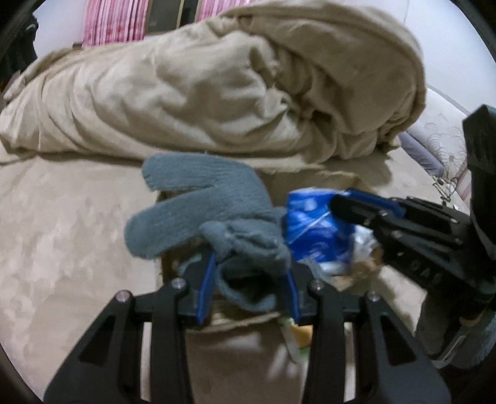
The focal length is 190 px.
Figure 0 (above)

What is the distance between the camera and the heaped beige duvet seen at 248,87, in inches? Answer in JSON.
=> {"estimate_in": 9.1}
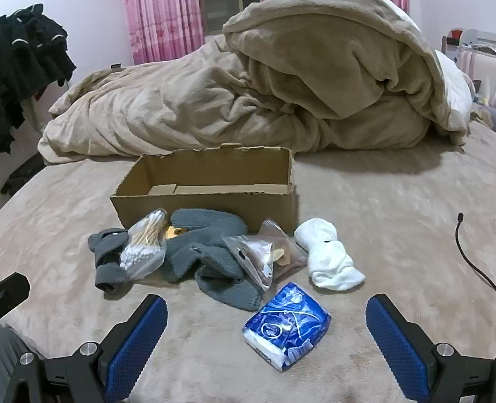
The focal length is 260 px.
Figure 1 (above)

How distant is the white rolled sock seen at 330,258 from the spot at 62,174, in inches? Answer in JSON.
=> {"estimate_in": 30.0}
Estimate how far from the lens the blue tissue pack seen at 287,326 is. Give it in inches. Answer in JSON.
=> {"estimate_in": 8.3}
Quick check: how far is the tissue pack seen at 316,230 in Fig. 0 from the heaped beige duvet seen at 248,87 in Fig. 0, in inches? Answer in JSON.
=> {"estimate_in": 8.1}
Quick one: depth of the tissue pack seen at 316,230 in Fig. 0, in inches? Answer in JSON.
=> {"estimate_in": 5.8}
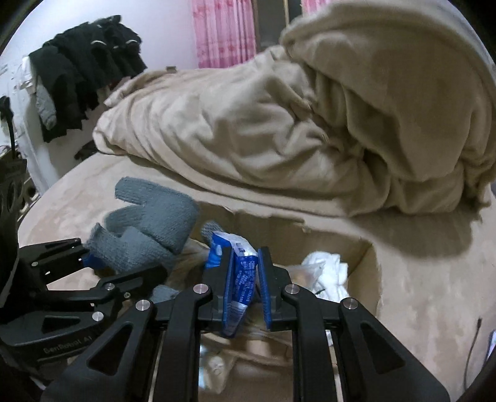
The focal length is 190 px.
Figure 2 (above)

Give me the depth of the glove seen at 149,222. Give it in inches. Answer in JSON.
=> {"estimate_in": 5.8}
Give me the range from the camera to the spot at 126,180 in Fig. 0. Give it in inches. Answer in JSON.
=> {"estimate_in": 8.9}
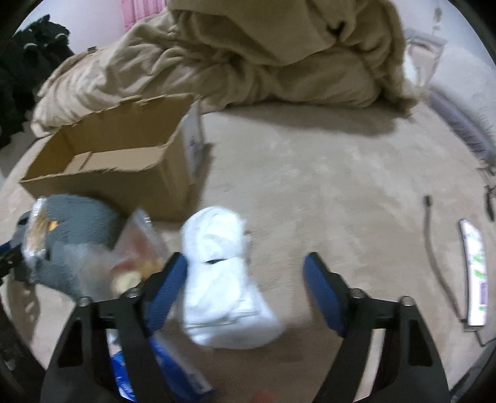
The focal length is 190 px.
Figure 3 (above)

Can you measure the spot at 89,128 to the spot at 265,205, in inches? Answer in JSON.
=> {"estimate_in": 10.7}
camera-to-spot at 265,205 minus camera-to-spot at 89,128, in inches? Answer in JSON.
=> {"estimate_in": -1.1}
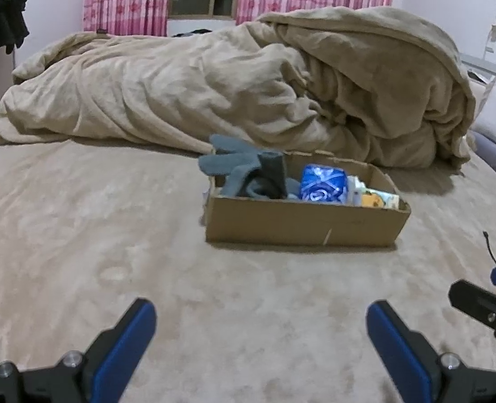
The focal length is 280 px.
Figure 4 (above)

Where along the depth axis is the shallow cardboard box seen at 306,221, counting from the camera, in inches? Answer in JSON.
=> {"estimate_in": 11.8}
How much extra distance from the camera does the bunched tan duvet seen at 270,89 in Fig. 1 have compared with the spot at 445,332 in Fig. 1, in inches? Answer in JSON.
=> {"estimate_in": 11.1}
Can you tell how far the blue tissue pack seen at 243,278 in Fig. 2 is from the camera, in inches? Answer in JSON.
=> {"estimate_in": 4.4}
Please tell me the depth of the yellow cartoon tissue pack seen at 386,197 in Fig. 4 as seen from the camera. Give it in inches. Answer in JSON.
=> {"estimate_in": 12.6}
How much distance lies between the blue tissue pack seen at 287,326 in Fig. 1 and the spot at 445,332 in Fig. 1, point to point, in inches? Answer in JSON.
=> {"estimate_in": 6.8}
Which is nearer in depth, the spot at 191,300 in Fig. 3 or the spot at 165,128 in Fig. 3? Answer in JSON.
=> {"estimate": "spot at 191,300 in Fig. 3"}
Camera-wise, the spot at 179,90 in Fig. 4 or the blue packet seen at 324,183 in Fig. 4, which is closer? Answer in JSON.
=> {"estimate": "blue packet seen at 324,183 in Fig. 4"}
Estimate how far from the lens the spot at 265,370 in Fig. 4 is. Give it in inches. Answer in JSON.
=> {"estimate_in": 7.9}
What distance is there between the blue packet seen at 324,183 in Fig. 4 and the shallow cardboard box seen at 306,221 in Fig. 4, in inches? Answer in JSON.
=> {"estimate_in": 2.7}
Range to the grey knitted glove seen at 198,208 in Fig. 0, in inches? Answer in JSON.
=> {"estimate_in": 4.3}
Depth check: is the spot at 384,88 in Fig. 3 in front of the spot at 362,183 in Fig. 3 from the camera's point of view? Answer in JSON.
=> {"estimate": false}
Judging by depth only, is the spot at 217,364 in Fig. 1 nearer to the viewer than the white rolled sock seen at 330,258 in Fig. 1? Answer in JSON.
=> {"estimate": true}
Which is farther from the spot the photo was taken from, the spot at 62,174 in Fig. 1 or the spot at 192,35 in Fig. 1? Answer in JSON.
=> {"estimate": "spot at 192,35 in Fig. 1"}
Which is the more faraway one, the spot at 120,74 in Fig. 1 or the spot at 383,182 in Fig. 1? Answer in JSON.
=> {"estimate": "spot at 120,74 in Fig. 1"}
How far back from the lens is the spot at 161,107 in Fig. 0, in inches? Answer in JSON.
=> {"estimate_in": 8.6}
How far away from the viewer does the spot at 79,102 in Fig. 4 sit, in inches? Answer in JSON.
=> {"estimate_in": 18.6}
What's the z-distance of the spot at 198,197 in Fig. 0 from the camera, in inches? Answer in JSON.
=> {"estimate_in": 4.3}
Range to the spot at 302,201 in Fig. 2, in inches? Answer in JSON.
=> {"estimate_in": 11.3}
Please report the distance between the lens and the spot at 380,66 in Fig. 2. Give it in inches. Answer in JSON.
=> {"estimate_in": 4.6}
